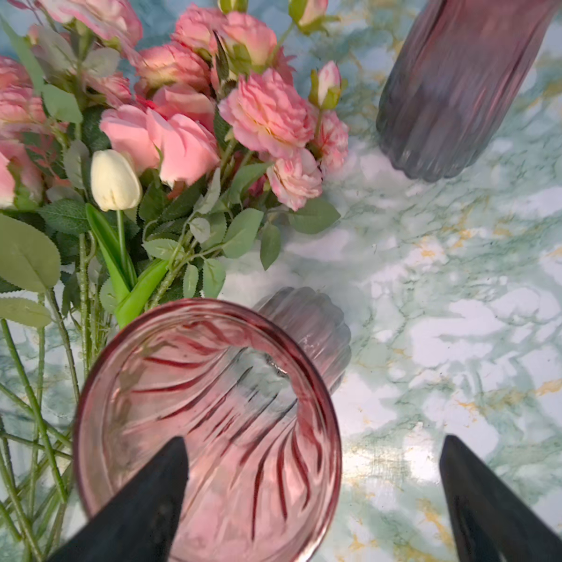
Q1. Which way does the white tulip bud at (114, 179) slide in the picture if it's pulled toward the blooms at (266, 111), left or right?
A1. right

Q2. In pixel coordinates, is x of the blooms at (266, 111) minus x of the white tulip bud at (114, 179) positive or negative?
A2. positive

